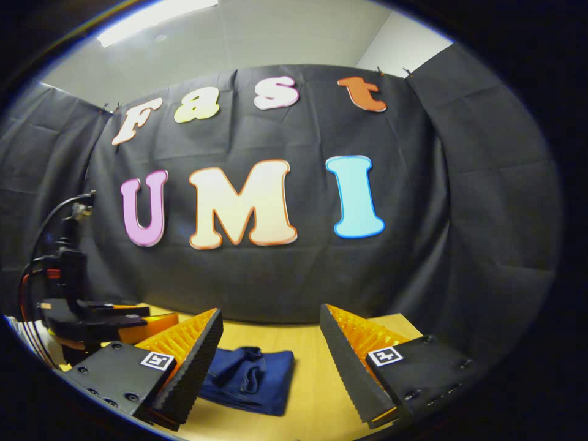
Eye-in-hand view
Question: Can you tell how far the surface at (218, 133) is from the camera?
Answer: 66.4 cm

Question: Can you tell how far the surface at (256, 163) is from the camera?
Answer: 63.9 cm

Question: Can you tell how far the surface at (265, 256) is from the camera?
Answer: 59.5 cm

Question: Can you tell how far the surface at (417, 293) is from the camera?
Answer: 56.1 cm

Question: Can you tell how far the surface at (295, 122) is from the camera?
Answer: 66.1 cm

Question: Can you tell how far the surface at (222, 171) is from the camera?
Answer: 63.6 cm

